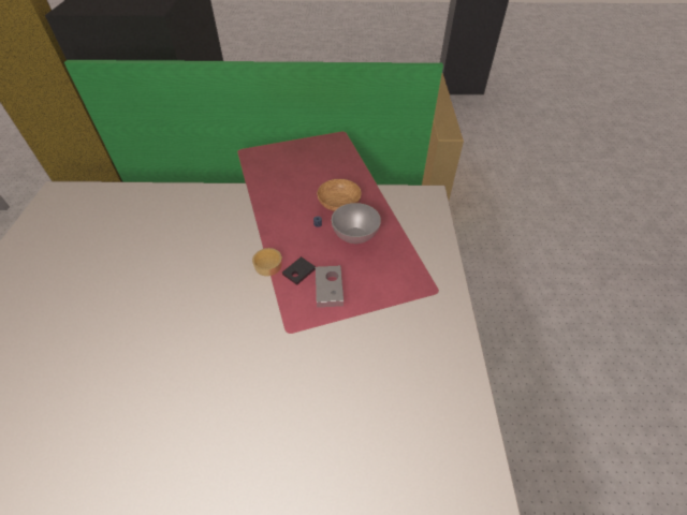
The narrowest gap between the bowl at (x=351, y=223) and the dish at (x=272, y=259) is 14.0 centimetres.
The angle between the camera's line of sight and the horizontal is 48°.
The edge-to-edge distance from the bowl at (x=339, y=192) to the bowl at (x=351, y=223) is 1.9 centimetres.
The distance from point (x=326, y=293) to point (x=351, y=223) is 23.7 centimetres.
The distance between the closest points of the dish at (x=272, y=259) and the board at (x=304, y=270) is 1.2 centimetres.
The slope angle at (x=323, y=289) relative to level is 0°.
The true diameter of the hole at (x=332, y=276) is 2.9 centimetres.
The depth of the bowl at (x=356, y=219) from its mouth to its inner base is 5.4 centimetres.
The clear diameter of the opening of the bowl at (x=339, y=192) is 11.4 centimetres.
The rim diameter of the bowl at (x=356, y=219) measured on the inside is 11.5 centimetres.
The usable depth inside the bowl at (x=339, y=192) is 3.2 centimetres.
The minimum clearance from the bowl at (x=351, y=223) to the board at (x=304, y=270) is 9.3 centimetres.
